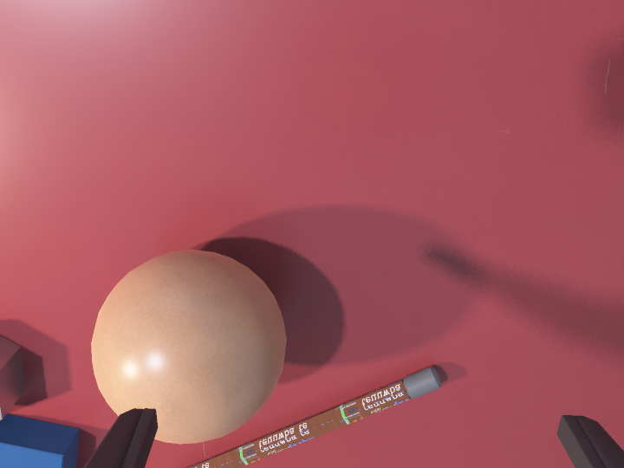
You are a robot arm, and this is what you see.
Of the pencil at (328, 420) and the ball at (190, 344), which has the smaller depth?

ball

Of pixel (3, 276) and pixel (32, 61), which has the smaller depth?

pixel (32, 61)

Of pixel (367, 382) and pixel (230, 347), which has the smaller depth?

pixel (230, 347)

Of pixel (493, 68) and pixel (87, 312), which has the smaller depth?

pixel (493, 68)

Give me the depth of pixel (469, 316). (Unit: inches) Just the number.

9.1

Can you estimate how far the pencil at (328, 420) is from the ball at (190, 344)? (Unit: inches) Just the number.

3.9

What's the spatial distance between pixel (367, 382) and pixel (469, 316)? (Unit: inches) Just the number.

2.1

